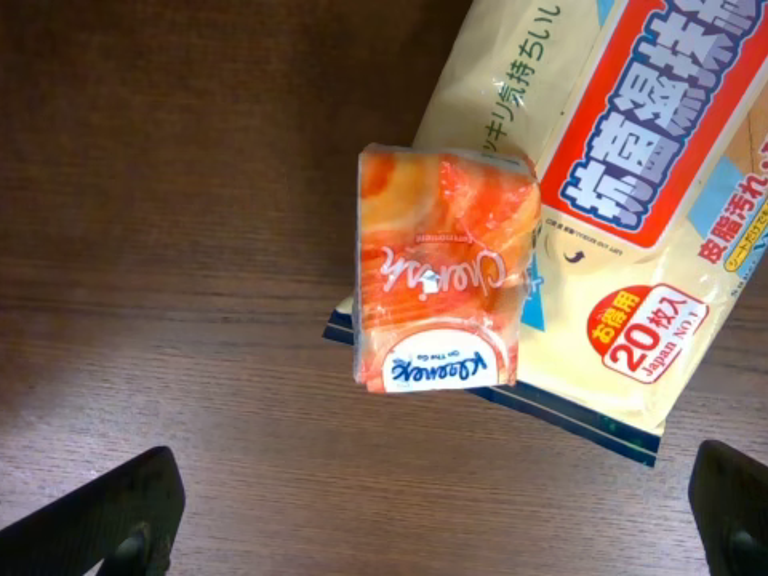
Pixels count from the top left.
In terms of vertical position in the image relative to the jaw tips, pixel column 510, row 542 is further down.
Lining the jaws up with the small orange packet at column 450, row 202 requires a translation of 0.00 metres to the right and 0.03 metres up.
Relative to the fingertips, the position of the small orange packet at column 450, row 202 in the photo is higher.
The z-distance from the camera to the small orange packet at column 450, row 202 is 0.15 metres.
